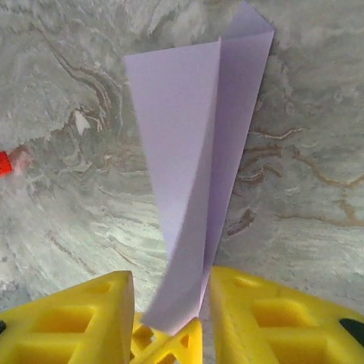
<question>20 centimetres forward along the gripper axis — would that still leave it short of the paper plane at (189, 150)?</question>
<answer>No</answer>
